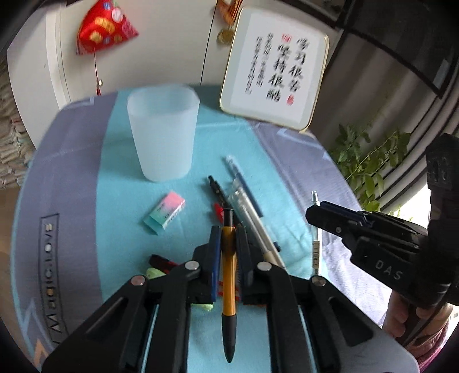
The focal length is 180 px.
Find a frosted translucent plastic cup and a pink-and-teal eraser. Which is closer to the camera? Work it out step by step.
Frosted translucent plastic cup: pixel (163, 132), depth ≈ 14.3 cm
Pink-and-teal eraser: pixel (164, 212), depth ≈ 17.0 cm
Depths: 14.3 < 17.0
Answer: frosted translucent plastic cup
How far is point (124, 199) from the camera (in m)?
0.18
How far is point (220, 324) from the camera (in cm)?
12.7
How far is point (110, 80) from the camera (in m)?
0.40
